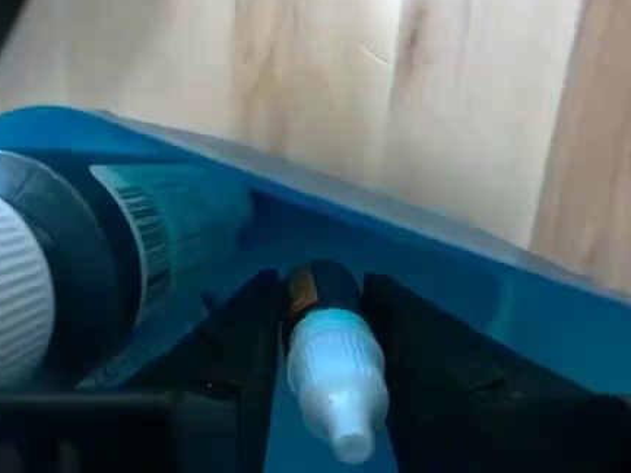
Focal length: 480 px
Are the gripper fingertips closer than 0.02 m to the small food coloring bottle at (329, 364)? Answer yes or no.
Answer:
No.
